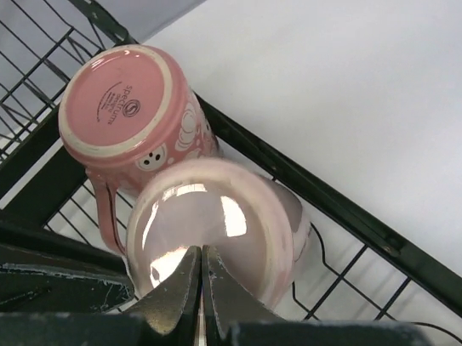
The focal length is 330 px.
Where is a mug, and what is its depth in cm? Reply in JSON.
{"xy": [131, 118], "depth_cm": 19.3}
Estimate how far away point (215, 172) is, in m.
0.16
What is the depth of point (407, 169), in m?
0.28
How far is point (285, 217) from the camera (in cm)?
15.2
